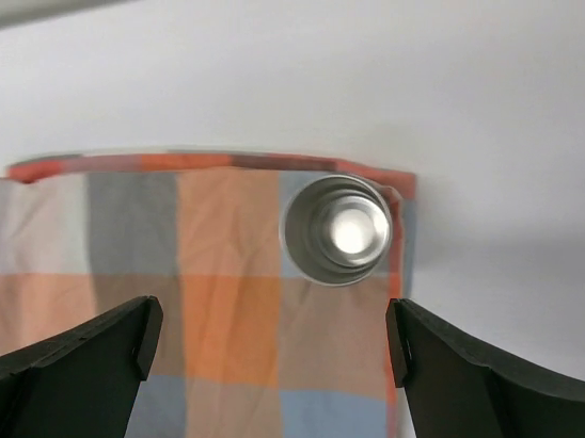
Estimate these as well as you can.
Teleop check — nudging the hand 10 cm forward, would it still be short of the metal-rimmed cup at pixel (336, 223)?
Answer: yes
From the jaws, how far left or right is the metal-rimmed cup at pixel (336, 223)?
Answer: 4.7 cm right
